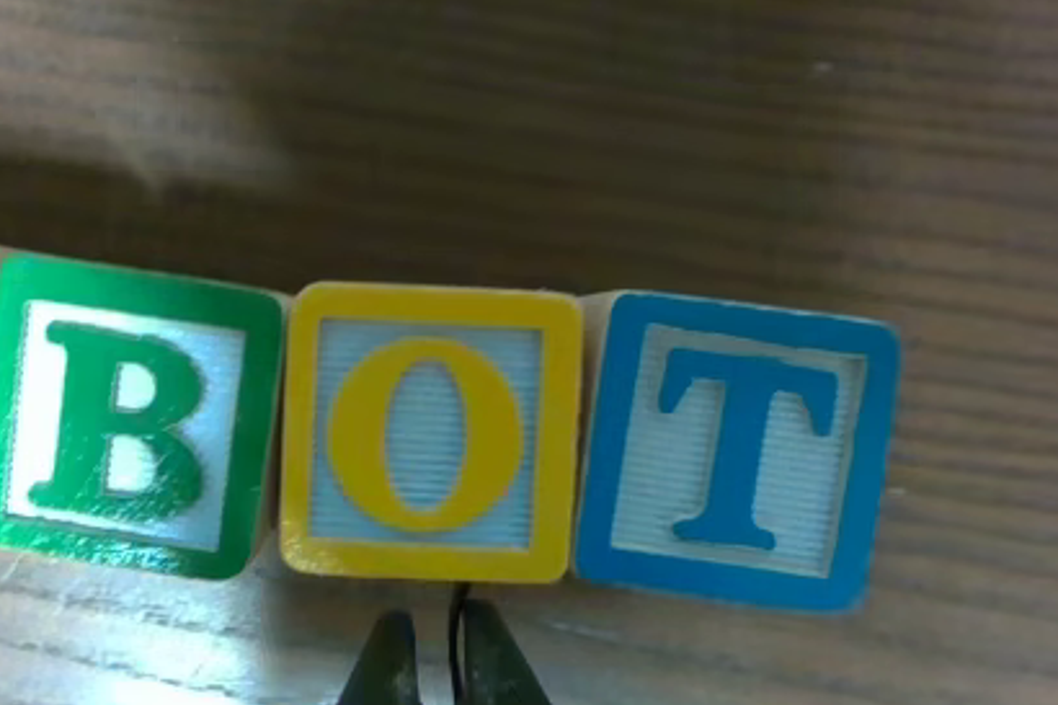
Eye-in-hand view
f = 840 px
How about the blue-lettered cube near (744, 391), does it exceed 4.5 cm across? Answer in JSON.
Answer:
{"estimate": false}
